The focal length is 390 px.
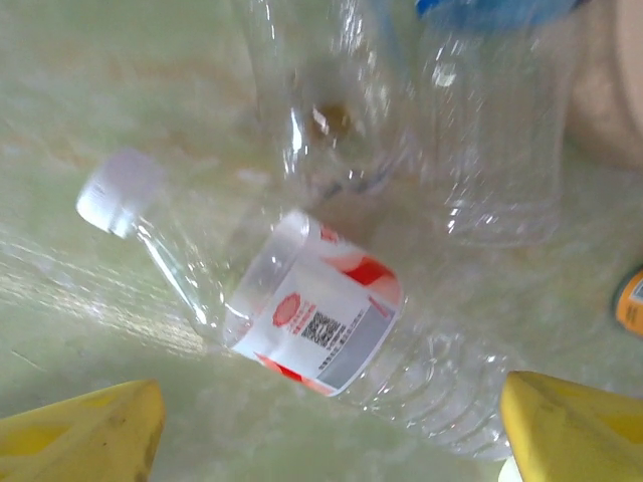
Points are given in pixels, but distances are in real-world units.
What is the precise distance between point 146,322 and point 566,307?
254 millimetres

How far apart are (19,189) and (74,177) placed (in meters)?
0.022

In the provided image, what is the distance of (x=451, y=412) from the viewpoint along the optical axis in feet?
0.832

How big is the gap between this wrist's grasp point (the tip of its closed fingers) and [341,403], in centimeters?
15.1

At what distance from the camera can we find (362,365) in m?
0.157

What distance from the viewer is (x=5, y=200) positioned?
0.541 ft

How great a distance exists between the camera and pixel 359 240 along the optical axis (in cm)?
20.7

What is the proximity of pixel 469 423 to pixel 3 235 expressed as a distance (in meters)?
0.283

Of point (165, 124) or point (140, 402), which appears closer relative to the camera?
point (140, 402)

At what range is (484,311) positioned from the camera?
23.9 cm

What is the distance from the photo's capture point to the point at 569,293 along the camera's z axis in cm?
25.1

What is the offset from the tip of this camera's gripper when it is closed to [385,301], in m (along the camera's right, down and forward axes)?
(0.022, -0.013, 0.061)

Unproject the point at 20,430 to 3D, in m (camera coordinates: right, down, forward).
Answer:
(-0.056, 0.035, 0.071)

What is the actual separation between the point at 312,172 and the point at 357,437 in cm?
16.5

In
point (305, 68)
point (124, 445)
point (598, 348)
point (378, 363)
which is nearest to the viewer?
point (124, 445)

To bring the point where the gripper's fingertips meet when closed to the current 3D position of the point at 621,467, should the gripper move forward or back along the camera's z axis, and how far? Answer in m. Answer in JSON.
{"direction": "back", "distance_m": 0.036}

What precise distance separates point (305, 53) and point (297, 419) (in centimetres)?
19.6

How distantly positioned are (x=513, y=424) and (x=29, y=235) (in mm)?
196

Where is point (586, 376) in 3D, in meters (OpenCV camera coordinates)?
(0.186, 0.096, 0.275)

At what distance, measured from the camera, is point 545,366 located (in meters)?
0.263

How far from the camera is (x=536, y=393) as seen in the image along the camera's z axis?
0.078 metres

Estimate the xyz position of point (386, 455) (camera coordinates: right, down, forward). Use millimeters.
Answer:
(40, 138, 250)

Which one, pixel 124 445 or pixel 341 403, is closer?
pixel 124 445

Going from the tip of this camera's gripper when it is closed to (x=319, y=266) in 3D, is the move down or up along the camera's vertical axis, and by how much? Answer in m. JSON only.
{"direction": "up", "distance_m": 0.027}

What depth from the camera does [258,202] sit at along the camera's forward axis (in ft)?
0.624

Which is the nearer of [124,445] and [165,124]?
[124,445]

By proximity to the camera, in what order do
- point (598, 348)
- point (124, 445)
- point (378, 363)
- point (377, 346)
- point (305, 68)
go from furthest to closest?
point (598, 348)
point (378, 363)
point (305, 68)
point (377, 346)
point (124, 445)
